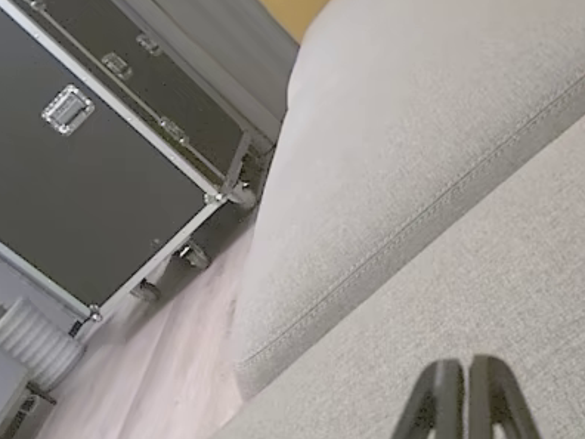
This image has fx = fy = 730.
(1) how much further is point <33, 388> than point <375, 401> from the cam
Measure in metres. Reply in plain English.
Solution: Close to 2.95 m.
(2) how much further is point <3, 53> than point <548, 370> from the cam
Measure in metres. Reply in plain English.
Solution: Close to 2.42 m.
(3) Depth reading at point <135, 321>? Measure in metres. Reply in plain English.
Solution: I'd estimate 3.15 m.
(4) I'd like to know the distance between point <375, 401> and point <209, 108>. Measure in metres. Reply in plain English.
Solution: 3.18 m
